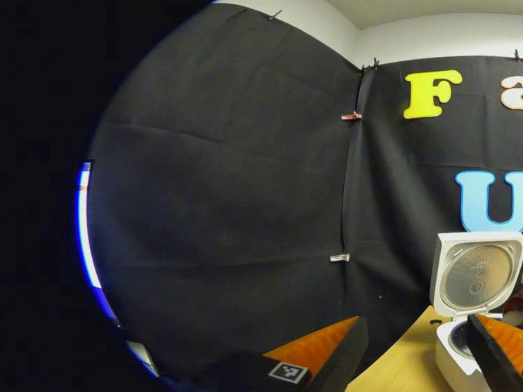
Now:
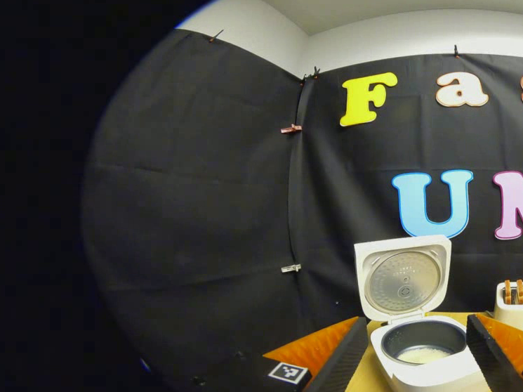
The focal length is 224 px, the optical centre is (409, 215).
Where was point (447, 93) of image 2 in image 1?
[511, 95]
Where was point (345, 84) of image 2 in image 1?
[408, 77]
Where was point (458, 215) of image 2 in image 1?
[519, 216]
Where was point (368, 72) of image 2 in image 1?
[430, 67]
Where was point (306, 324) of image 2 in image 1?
[344, 316]
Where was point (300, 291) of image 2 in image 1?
[345, 282]
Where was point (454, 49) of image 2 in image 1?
[515, 53]
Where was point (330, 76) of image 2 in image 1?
[391, 69]
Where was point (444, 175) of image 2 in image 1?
[508, 176]
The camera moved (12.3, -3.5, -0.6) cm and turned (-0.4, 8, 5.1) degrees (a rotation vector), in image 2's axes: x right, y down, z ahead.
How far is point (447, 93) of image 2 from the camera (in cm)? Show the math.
Same point in image 1: (511, 95)
Lens distortion: too large to triangulate
Estimated depth ≈ 88.2 cm
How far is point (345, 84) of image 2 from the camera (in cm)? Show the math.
Same point in image 1: (408, 77)
Lens distortion: too large to triangulate
Estimated depth ≈ 96.5 cm
